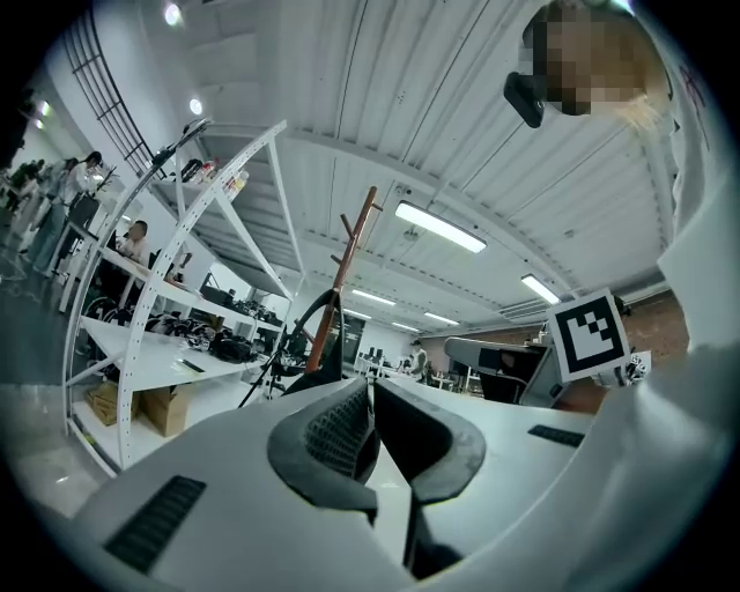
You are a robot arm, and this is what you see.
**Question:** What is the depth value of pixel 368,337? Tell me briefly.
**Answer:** Measured from the camera, pixel 368,337 is 4.91 m away.

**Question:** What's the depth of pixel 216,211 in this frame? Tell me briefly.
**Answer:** In camera coordinates, pixel 216,211 has a depth of 0.60 m.

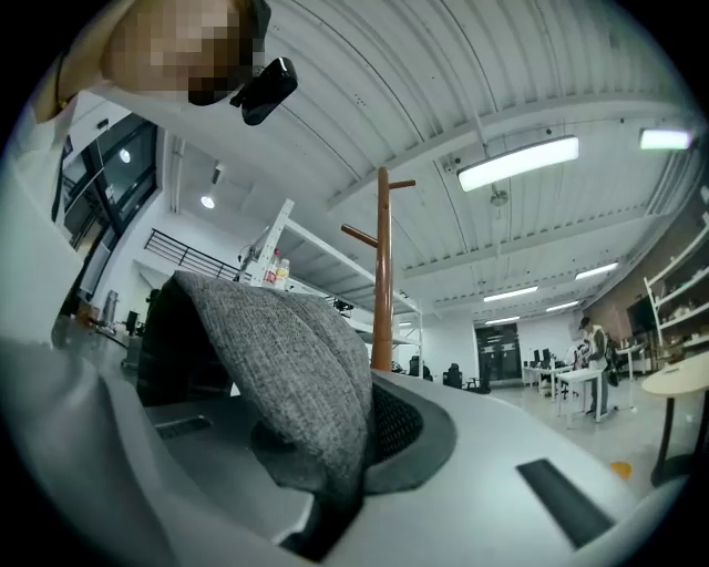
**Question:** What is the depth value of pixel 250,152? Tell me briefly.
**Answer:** Measured from the camera, pixel 250,152 is 1.28 m away.

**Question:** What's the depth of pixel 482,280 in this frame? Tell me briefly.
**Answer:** In camera coordinates, pixel 482,280 has a depth of 3.15 m.

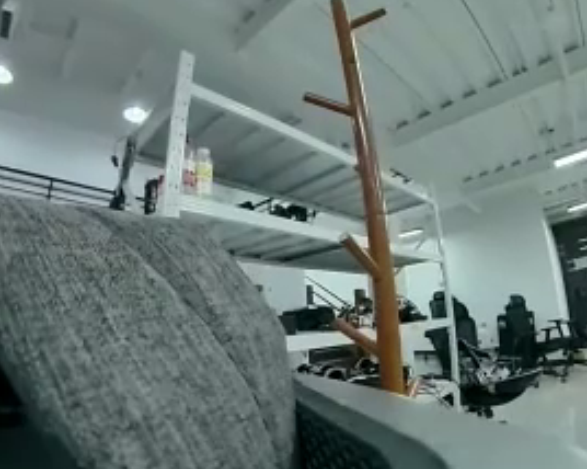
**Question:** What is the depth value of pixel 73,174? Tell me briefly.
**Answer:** Measured from the camera, pixel 73,174 is 4.23 m away.

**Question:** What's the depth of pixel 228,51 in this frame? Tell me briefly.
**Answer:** In camera coordinates, pixel 228,51 has a depth of 1.94 m.

